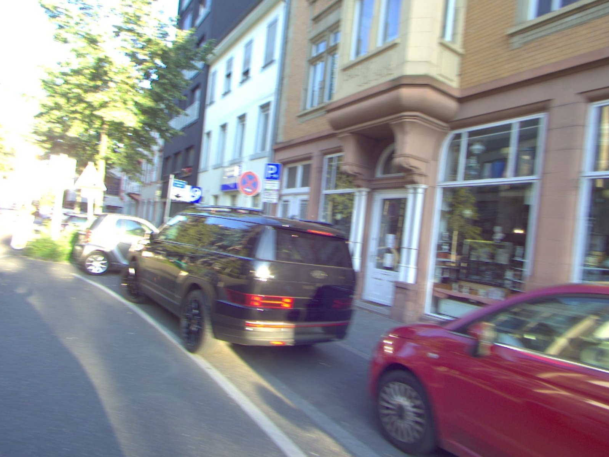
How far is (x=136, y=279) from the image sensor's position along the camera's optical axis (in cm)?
646

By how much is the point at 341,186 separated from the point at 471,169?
3.90 m

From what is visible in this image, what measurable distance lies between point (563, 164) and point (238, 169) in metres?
12.0

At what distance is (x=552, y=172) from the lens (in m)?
6.10

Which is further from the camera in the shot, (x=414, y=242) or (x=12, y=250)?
(x=12, y=250)

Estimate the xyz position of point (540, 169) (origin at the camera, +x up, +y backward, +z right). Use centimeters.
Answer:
(93, -640, 390)

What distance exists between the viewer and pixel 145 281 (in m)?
5.92

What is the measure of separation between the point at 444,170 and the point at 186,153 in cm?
1832

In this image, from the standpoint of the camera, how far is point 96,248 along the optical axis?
9.06 meters

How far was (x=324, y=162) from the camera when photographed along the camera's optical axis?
11341 millimetres

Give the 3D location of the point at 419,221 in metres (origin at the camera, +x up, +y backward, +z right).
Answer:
(0.14, -7.76, 2.34)

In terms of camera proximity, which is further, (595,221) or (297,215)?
(297,215)

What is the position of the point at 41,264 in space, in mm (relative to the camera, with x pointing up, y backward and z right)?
(-955, -9957, -7173)

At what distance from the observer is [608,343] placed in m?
2.17

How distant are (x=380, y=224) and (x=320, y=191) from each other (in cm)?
260

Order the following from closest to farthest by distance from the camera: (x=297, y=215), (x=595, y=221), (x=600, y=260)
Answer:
1. (x=600, y=260)
2. (x=595, y=221)
3. (x=297, y=215)

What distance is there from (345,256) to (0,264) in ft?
31.2

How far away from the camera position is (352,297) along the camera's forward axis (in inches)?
181

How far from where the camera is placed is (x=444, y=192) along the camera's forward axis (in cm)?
808

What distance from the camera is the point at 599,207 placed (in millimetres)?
7411

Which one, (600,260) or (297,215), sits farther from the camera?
(297,215)

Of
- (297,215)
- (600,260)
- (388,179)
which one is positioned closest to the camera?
(600,260)

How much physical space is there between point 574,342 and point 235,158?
1535 cm
